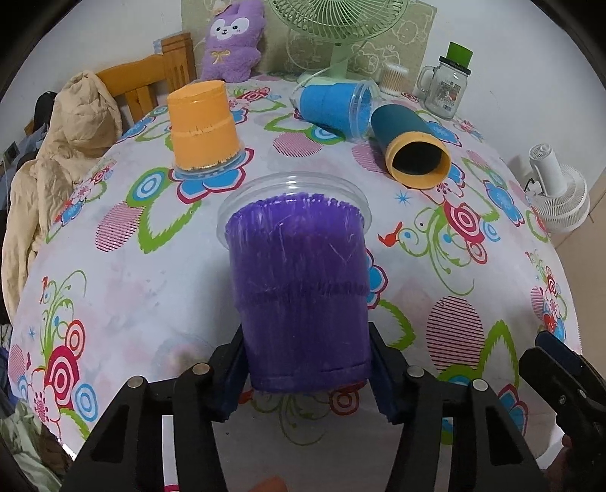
> Please compute the straight-line distance between the point at 438,187 and the flowered tablecloth @ 152,265.
About 28.0 cm.
> Please compute the straight-line distance between the point at 233,71 and the orange cup @ 203,125.
About 34.8 cm.
> Please compute the straight-line distance between the purple cup @ 299,288 and the blue cup @ 333,108.
About 22.2 cm.
